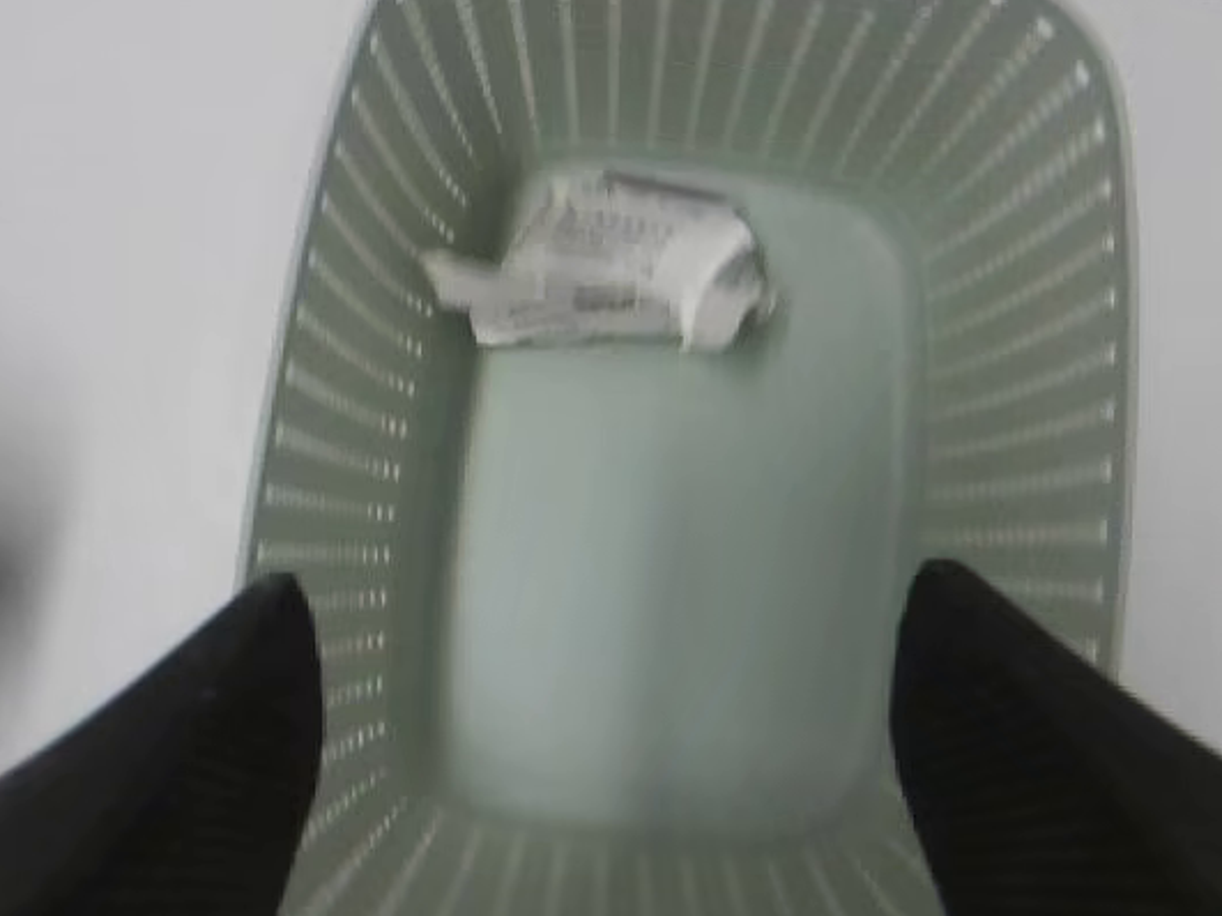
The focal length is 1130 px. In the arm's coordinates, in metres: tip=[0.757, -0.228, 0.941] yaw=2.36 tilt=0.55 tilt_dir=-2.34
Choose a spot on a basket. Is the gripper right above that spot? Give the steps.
Basket: at (604, 574)
Spot straight below the gripper: (606, 606)
Gap right in the picture ≈ -0.001 m
Gap up in the picture ≈ 0.008 m
Picture right, in the arm's axes = (cos(yaw), sin(yaw)) = (cos(2.36), sin(2.36)) = (-0.710, 0.704)
Picture up, in the arm's axes = (-sin(yaw), cos(yaw)) = (-0.704, -0.710)
Move = gap right × picture right + gap up × picture up = -0.001 × (-0.710, 0.704) + 0.008 × (-0.704, -0.710) = (-0.005, -0.006) m
New position = tip + move = (0.757, -0.228) + (-0.005, -0.006) = (0.752, -0.234) m
Distance to move = √((-0.005)² + (-0.006)²) = 0.008 m
Lined up (within 0.02 m)? 0.008 < 0.02, so yes
